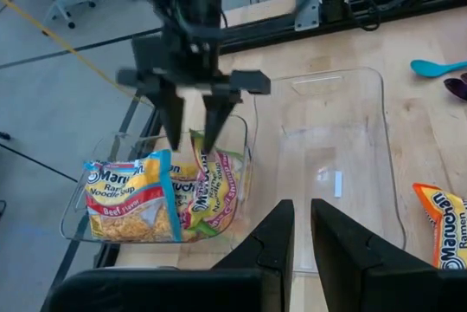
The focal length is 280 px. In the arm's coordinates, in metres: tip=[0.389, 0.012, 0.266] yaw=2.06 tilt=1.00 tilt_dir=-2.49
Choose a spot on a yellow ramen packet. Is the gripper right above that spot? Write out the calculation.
Yellow ramen packet: pixel (214, 181)
Spot straight below the gripper: (341, 309)
Error right in the image ≈ -0.127 m
Error up in the image ≈ 0.126 m
Image right, in the arm's axes = (cos(yaw), sin(yaw)) = (cos(2.06), sin(2.06)) = (-0.470, 0.883)
Image up, in the arm's axes = (-sin(yaw), cos(yaw)) = (-0.883, -0.470)
Move = error right · image right + error up · image up = -0.127 · (-0.470, 0.883) + 0.126 · (-0.883, -0.470) = (-0.052, -0.171) m
Target = tip + move = (0.389, 0.012) + (-0.052, -0.171) = (0.337, -0.159) m
Length of the move = √((-0.052)² + (-0.171)²) = 0.179 m
Lined up (within 0.02 m)? 0.179 ≥ 0.02, so no
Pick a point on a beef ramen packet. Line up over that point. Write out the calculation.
Beef ramen packet: pixel (128, 195)
Spot straight below the gripper: (341, 309)
Error right in the image ≈ -0.238 m
Error up in the image ≈ 0.119 m
Image right, in the arm's axes = (cos(yaw), sin(yaw)) = (cos(2.06), sin(2.06)) = (-0.470, 0.883)
Image up, in the arm's axes = (-sin(yaw), cos(yaw)) = (-0.883, -0.470)
Move = error right · image right + error up · image up = -0.238 · (-0.470, 0.883) + 0.119 · (-0.883, -0.470) = (0.007, -0.266) m
Target = tip + move = (0.389, 0.012) + (0.007, -0.266) = (0.396, -0.254) m
Length of the move = √(0.007² + (-0.266)²) = 0.266 m
Lined up before the move (within 0.02 m)? 0.266 ≥ 0.02, so no
